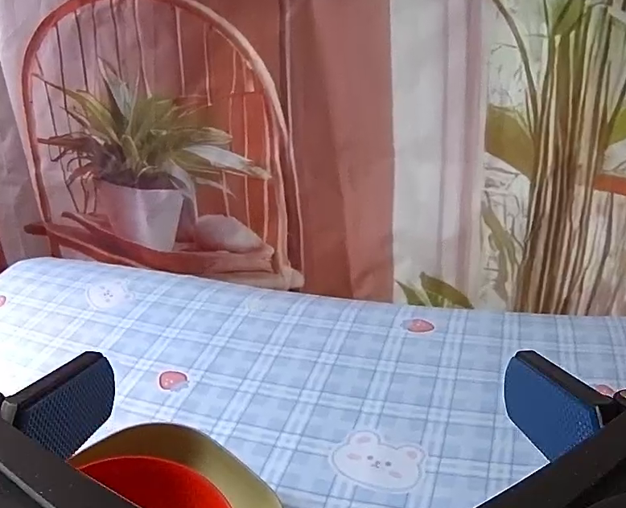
Question: What's the depth of the tablecloth @ (418,375) in this frame? [cm] Round it. Just the number.
Answer: 51

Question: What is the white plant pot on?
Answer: The white plant pot is on the seat of a reddish chair in the backdrop picture.

Question: Which lies at a shorter distance from the camera: the spot at pixel (173,21) or the red bowl @ (166,489)?
Answer: red bowl @ (166,489)

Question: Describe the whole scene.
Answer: A gripper with two blue textured pads reaches over a surface covered in a checked cloth decorated with cartoon bears and strawberries. A red and gold object is partly visible at the bottom edge. Behind it hangs a printed backdrop showing plants and a reddish chair.

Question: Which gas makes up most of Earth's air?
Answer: Nitrogen

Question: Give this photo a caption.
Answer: A robot gripper hovers over a cheerful checked cloth in front of a plant-print backdrop.

